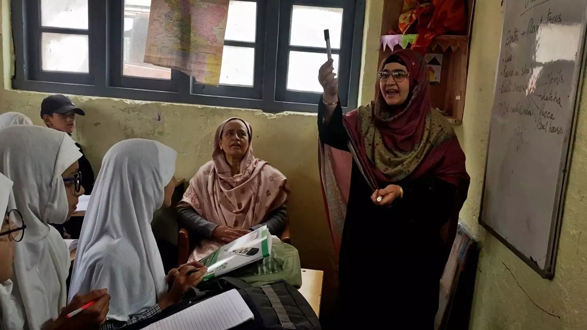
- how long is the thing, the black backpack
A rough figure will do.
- 0.5 m
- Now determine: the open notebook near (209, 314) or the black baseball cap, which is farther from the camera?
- The black baseball cap
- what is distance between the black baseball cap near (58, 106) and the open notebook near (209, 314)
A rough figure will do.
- 1.6 m
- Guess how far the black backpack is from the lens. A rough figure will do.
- 1.4 m
